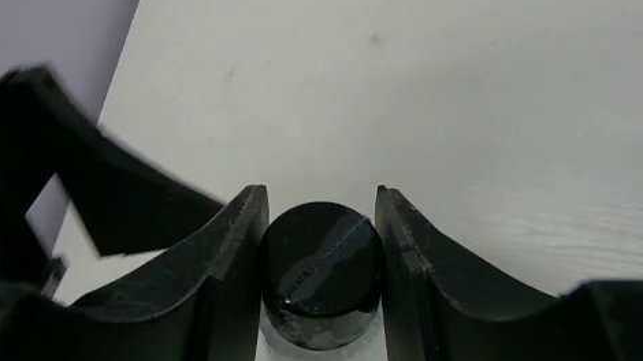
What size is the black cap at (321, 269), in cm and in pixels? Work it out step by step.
Physical size ≈ 3.4 cm
Endpoints: (321, 203), (321, 349)
Size in the image = 349 − 203 = 146 px
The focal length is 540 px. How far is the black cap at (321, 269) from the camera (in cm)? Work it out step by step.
Depth = focal length × physical size / size in the image = 540 × 3.4 / 146 = 12.6 cm
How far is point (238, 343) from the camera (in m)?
0.102
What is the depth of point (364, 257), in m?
0.122
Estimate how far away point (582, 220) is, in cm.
30.5
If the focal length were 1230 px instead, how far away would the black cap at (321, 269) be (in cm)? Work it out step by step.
Depth = focal length × physical size / size in the image = 1230 × 3.4 / 146 = 28.6 cm
